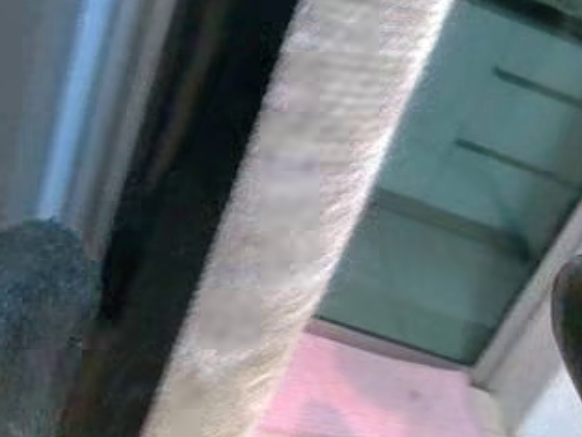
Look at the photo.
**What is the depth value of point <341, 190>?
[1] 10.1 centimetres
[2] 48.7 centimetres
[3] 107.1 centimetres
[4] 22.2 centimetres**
[1]

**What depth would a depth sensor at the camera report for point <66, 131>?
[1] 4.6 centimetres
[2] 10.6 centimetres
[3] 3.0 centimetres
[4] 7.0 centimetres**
[2]

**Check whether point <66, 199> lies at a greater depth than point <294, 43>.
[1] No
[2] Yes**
[2]

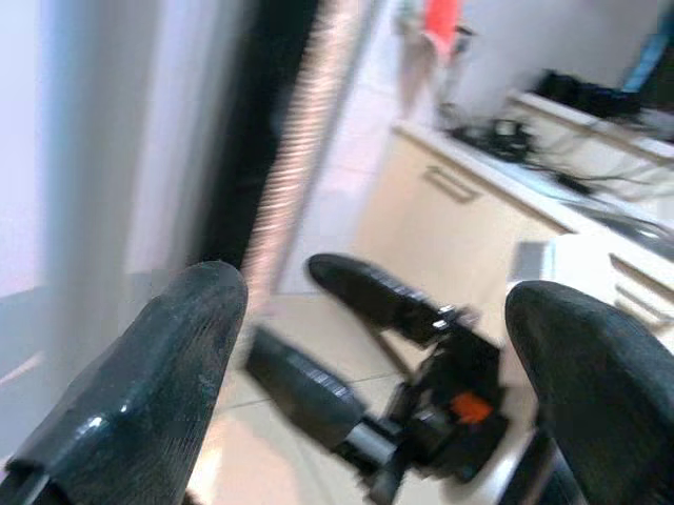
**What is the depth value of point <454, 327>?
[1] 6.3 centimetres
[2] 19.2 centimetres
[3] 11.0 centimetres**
[2]

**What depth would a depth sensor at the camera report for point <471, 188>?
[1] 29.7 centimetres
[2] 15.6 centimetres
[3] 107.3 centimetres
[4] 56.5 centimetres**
[3]

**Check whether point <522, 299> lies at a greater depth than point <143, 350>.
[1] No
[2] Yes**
[2]

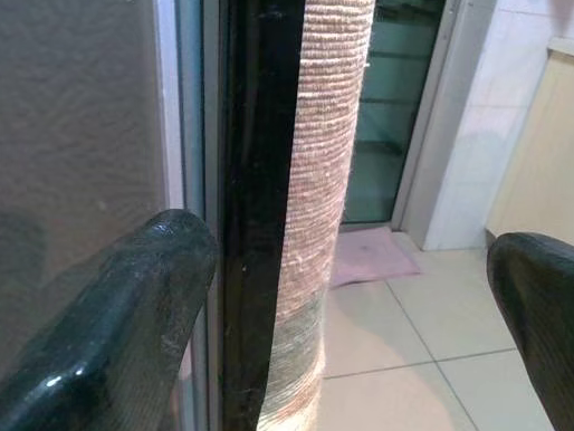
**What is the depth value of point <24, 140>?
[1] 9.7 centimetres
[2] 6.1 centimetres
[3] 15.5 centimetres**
[1]

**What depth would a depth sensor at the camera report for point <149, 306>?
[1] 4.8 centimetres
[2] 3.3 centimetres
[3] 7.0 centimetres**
[3]

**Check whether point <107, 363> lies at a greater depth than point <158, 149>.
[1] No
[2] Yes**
[1]

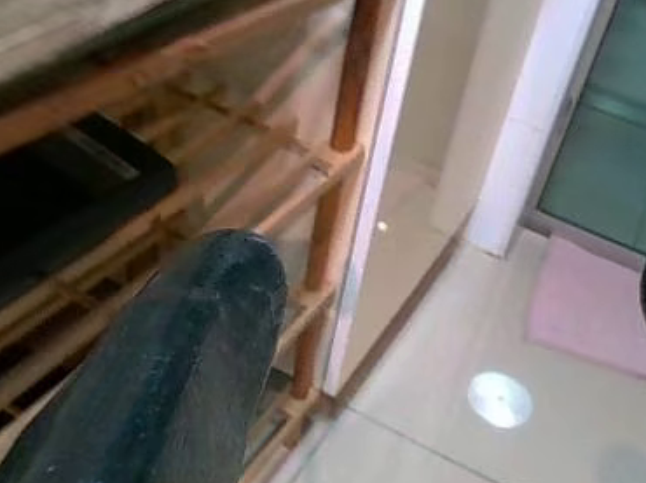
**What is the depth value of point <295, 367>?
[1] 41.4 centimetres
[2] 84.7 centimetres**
[2]

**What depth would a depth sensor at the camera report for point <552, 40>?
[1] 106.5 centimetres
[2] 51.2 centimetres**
[1]

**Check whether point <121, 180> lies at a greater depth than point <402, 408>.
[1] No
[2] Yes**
[1]

